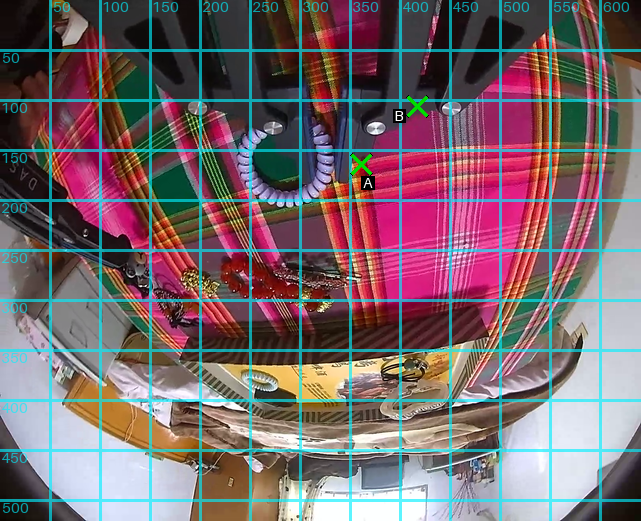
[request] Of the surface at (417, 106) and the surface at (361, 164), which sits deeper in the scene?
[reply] As for the surface at (417, 106) and the surface at (361, 164), the farther away is the surface at (361, 164).
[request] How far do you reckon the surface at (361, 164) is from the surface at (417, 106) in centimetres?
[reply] The actual distance between the surface at (361, 164) and the surface at (417, 106) is close to 5.7 cm.
